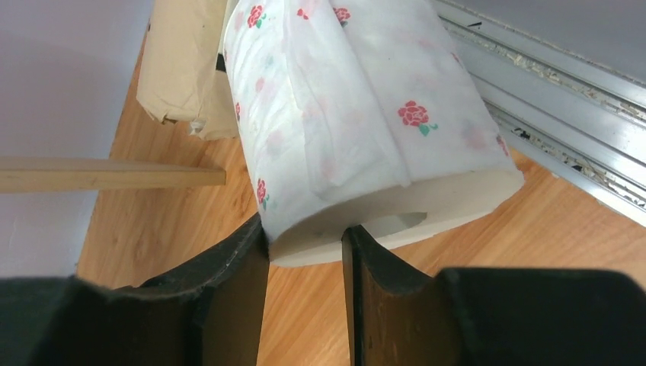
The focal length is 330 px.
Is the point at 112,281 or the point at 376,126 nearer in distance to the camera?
the point at 376,126

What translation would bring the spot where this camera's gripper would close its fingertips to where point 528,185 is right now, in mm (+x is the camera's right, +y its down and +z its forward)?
(122, -15, 31)

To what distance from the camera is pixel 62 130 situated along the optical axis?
45.0cm

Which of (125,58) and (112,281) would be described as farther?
(112,281)

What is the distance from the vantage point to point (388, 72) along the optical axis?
0.112m

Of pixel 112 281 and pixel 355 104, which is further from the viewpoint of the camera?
pixel 112 281

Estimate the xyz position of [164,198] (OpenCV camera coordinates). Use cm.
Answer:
(-19.2, 2.2, 40.5)

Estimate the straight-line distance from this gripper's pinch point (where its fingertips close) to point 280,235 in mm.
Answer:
34

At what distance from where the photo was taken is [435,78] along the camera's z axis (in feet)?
0.375

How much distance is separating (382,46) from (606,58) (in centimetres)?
17.3

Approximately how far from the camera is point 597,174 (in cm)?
18.0

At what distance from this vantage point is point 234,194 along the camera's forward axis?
32.7cm

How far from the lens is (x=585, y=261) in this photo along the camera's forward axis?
0.545ft

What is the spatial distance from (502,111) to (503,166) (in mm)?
120

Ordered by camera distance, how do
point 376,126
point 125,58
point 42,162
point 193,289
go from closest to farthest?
point 193,289
point 376,126
point 42,162
point 125,58

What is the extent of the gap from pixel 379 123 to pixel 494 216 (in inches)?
4.99

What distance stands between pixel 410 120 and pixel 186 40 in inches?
6.72

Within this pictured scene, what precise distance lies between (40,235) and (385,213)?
63.2cm

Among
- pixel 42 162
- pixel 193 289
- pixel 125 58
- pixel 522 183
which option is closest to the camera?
pixel 193 289

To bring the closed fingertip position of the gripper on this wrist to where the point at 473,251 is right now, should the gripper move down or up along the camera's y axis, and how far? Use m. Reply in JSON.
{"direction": "down", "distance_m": 0.025}

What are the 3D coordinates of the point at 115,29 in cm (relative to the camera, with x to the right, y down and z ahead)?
(-27.0, -20.0, 42.7)

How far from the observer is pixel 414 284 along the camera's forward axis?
0.238ft

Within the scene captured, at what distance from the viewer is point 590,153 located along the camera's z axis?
0.181 m

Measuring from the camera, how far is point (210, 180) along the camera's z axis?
0.323m

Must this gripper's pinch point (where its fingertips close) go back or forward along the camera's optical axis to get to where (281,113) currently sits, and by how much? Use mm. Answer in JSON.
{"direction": "back", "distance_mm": 28}

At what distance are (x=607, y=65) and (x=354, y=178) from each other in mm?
200

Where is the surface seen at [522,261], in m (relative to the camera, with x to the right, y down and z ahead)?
(0.114, 0.045, 0.183)
